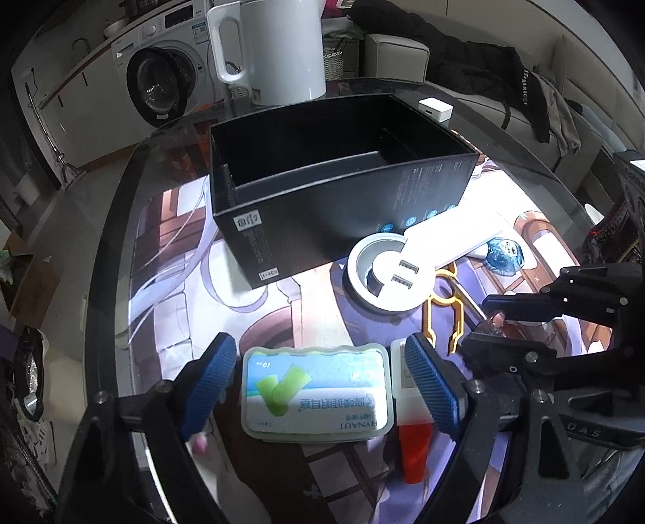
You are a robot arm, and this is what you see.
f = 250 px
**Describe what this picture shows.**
Black gripper jaws with blue pads reach over a glass table holding an open black box, a small plastic case, scissors and other items, with a washing machine and a sofa in the background.

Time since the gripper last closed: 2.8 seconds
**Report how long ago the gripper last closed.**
The gripper last closed 2.8 seconds ago.

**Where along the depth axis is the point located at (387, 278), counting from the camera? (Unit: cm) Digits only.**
14.8

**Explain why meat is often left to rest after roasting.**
Resting lets the juices settle back through the meat so it stays moist when sliced.

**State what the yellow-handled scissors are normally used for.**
Cutting things like paper.

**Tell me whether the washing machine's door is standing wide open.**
No, the washing machine's door is closed.

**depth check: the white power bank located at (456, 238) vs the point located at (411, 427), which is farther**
white power bank

